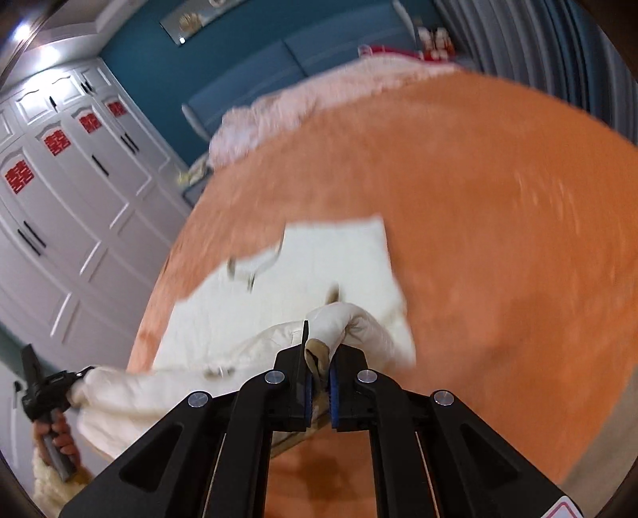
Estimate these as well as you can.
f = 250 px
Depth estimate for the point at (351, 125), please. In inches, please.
Around 33.8 in.

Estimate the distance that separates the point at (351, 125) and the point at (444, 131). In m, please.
I get 0.427 m.

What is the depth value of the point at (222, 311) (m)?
Its depth is about 0.453 m.

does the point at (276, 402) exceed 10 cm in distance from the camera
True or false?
false

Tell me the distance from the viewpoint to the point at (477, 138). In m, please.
The camera is 0.461 m from the point at (477, 138).

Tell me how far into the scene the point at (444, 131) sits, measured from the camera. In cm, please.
Depth: 54.3 cm.

